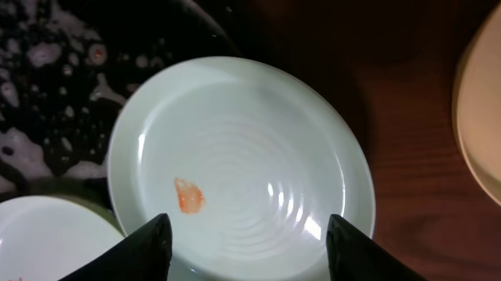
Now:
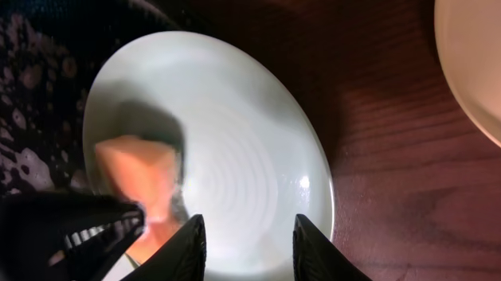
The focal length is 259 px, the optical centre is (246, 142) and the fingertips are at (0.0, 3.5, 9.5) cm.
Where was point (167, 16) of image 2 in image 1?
[222, 29]
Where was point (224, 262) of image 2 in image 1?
[235, 268]
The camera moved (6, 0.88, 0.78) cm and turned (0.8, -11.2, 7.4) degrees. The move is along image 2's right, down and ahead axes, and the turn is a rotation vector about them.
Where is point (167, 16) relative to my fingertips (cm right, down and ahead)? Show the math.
Same point in image 1: (222, 29)
Lens distortion: small
Corrected for the turn = (222, 29) rotated by (-0.8, 11.2, -7.4) degrees = (259, 34)
Parallax in x = 259 - 167 = 92 px
Pixels from centre = 259 - 246 = 13 px
Depth = (focal length · move right - pixels from centre · move ahead) / parallax = (259 · 6 - 13 · 0.78) / 92 = (1554 - 10.14) / 92 = 1543.86 / 92 = 16.8 cm
Right of the camera = (x - centre x) · depth / focal length = (167 - 246) · 16.8 / 259 = -5.1 cm
Down from the camera = (y - centre y) · depth / focal length = (16 - 142) · 16.8 / 259 = -8.2 cm
From the fingertips = (right, down, depth) - fingertips = (-5.1, -8.2, 16.8) - (0.0, 3.5, 9.5) = (-5.1, -11.7, 7.3) cm
Between the fingers? no
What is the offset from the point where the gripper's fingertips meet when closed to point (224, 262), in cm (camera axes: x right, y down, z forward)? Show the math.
Same point in image 1: (235, 268)
Lens distortion: small
Corrected for the turn = (235, 268) rotated by (-0.8, 11.2, -7.4) degrees = (303, 272)
Parallax in x = 303 - 224 = 79 px
Pixels from centre = 303 - 246 = 57 px
Depth = (focal length · move right - pixels from centre · move ahead) / parallax = (259 · 6 - 57 · 0.78) / 79 = (1554 - 44.46) / 79 = 1509.54 / 79 = 19.1 cm
Right of the camera = (x - centre x) · depth / focal length = (224 - 246) · 19.1 / 259 = -1.6 cm
Down from the camera = (y - centre y) · depth / focal length = (262 - 142) · 19.1 / 259 = 8.8 cm
From the fingertips = (right, down, depth) - fingertips = (-1.6, 8.8, 19.1) - (0.0, 3.5, 9.5) = (-1.6, 5.3, 9.6) cm
Between the fingers? no
